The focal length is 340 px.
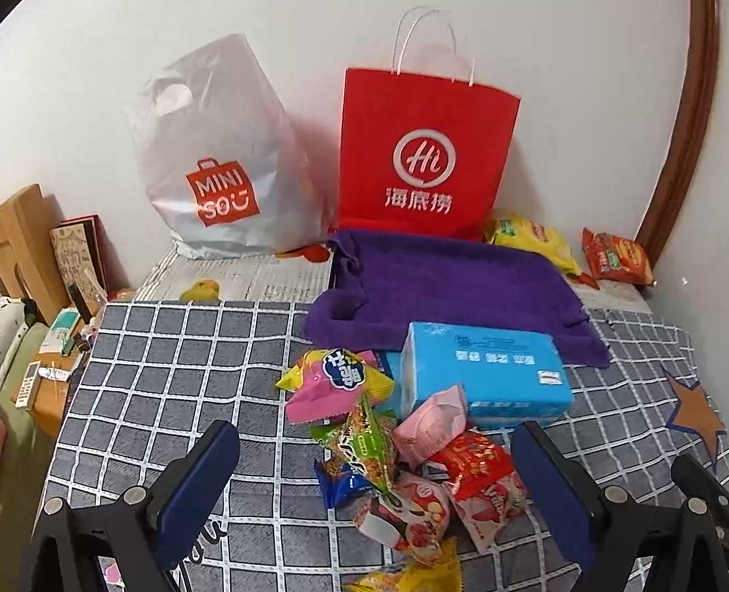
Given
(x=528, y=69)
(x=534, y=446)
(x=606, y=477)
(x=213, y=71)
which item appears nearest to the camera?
(x=534, y=446)

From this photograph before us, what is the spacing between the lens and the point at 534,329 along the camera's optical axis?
39.2cm

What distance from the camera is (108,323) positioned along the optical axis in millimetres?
329

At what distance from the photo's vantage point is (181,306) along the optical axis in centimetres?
36.3

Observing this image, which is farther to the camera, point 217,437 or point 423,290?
point 423,290

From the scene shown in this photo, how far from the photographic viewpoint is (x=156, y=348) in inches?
12.83

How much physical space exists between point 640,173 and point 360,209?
24.20 inches

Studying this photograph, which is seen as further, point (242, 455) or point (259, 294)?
point (259, 294)

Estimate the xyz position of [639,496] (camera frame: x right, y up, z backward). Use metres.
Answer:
(0.282, -0.196, -0.209)

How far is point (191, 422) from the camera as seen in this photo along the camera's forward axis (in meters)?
0.268

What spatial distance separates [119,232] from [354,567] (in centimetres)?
77.8

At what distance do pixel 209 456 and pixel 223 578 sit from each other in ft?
0.616

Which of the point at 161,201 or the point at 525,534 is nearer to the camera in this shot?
the point at 525,534

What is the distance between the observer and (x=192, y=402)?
28.5 cm

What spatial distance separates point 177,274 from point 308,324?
0.789 ft

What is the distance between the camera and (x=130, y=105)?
308 millimetres

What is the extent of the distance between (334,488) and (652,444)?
0.367 metres

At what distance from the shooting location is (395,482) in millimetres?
215

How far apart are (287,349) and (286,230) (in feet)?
0.645

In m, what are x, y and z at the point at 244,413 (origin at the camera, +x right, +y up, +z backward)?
(-0.110, -0.105, -0.280)

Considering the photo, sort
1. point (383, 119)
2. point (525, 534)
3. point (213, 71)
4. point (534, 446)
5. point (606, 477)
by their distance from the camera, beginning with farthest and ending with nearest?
point (383, 119) > point (213, 71) > point (606, 477) > point (525, 534) > point (534, 446)

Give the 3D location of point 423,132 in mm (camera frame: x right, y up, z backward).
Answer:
(75, 217, -401)

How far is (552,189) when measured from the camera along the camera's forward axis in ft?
1.833
